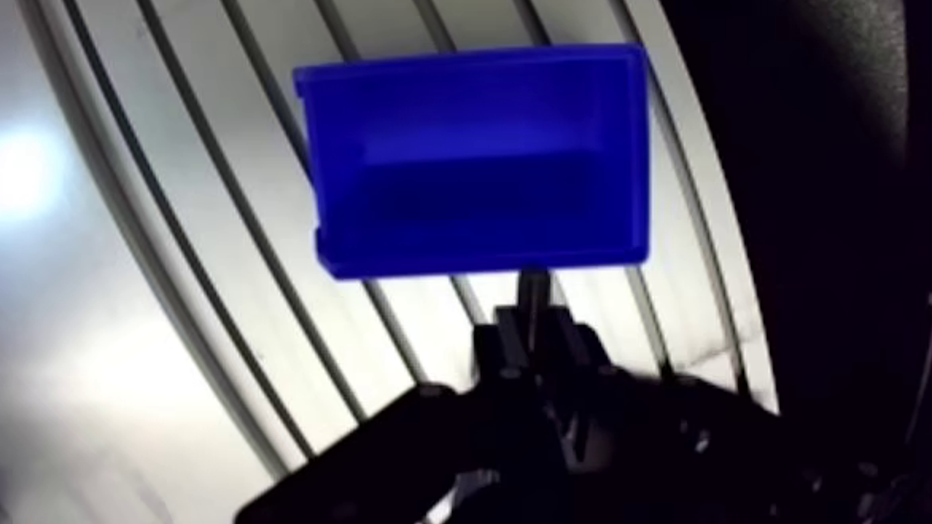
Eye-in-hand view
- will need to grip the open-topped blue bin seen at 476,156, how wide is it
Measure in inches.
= 4
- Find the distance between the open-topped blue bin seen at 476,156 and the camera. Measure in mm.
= 339
